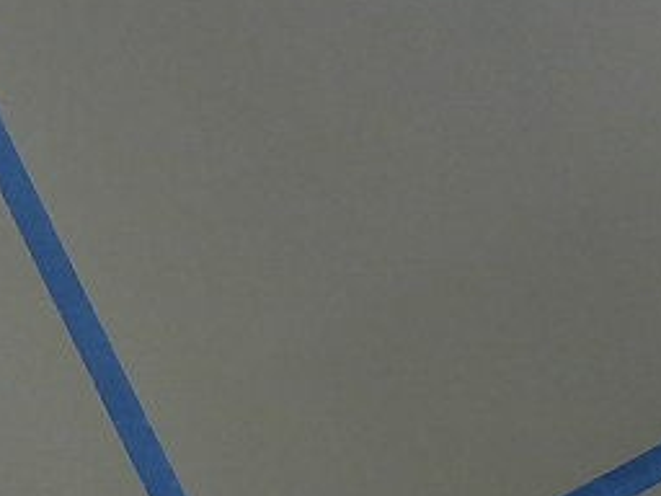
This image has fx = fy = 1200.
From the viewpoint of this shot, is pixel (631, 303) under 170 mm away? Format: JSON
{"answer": false}
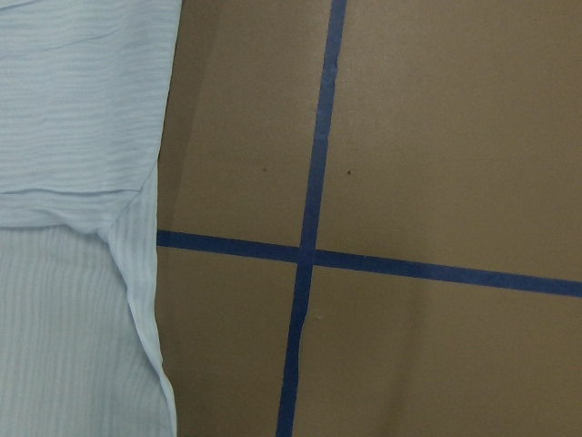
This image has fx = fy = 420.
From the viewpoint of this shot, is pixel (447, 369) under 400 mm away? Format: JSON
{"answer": true}
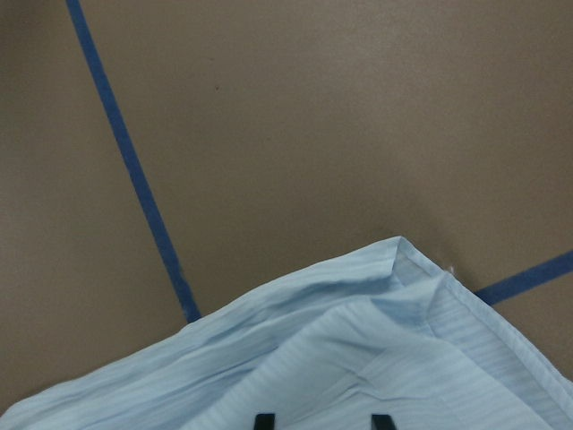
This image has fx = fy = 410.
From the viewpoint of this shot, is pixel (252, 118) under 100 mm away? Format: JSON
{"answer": false}
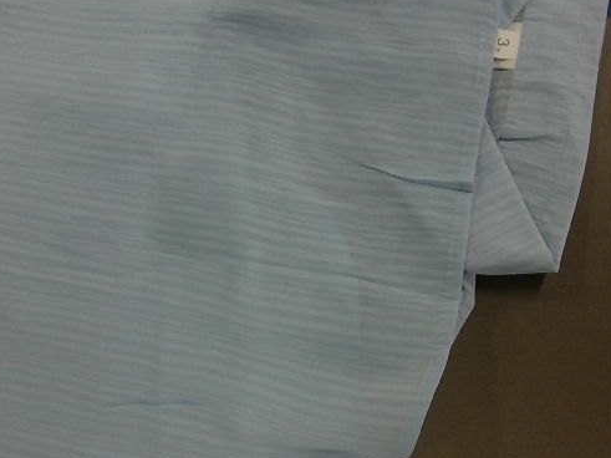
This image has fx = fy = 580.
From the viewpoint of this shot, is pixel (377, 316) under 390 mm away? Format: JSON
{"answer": true}
